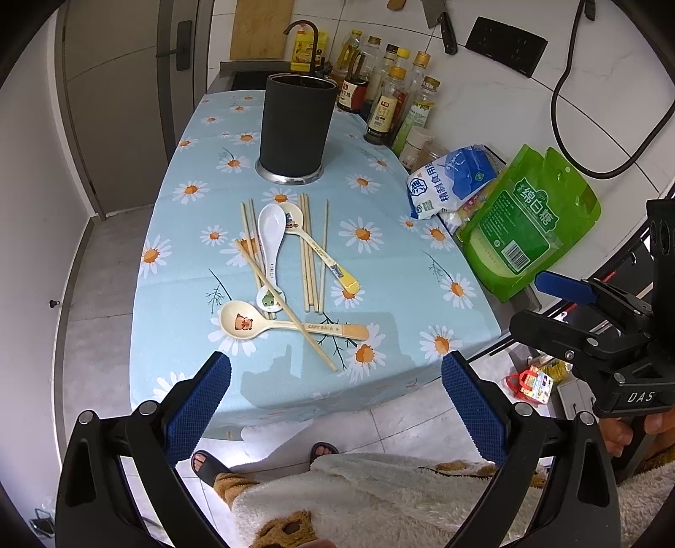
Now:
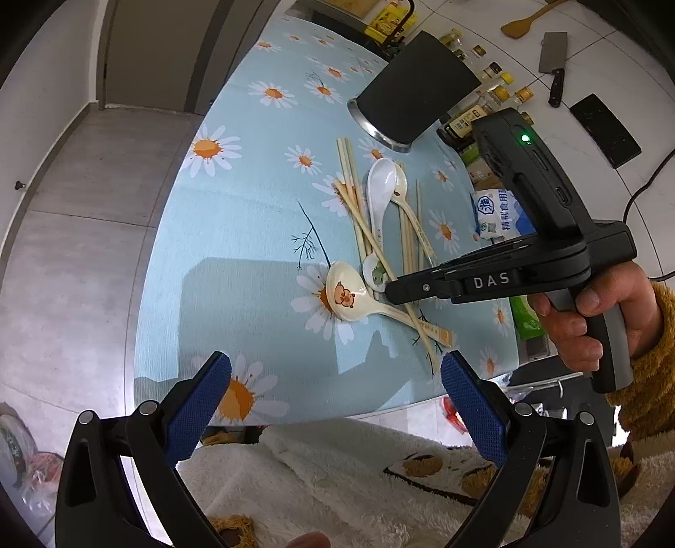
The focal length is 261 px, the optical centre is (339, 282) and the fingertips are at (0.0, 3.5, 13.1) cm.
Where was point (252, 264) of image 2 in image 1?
[183, 323]
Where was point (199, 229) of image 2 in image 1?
[152, 311]
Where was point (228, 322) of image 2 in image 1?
[176, 365]
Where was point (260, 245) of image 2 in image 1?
[187, 308]
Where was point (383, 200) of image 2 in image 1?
[276, 238]
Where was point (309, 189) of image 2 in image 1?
[217, 256]
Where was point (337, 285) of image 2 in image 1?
[236, 317]
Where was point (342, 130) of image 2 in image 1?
[248, 192]
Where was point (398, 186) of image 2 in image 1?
[295, 219]
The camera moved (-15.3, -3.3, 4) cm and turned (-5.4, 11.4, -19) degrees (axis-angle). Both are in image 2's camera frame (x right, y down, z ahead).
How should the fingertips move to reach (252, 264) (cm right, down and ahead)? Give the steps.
Match in image 1: (183, 323)
Lens distortion: too large to triangulate
Depth by eye ≈ 16.3 cm
Right of the camera ≈ -5.6 cm
Down from the camera ≈ -1.1 cm
Offset = (right, down, depth) − fingertips = (-5.6, -1.1, 16.3) − (0.0, 3.5, 13.1) = (-5.6, -4.6, 3.2) cm
Between the fingers? no
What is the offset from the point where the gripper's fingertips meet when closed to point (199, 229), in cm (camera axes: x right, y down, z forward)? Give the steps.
Match in image 1: (152, 311)
Lens distortion: too large to triangulate
Depth by eye ≈ 15.0 cm
Right of the camera ≈ -9.1 cm
Down from the camera ≈ -3.4 cm
Offset = (right, down, depth) − fingertips = (-9.1, -3.4, 15.0) − (0.0, 3.5, 13.1) = (-9.1, -6.9, 1.9) cm
Between the fingers? no
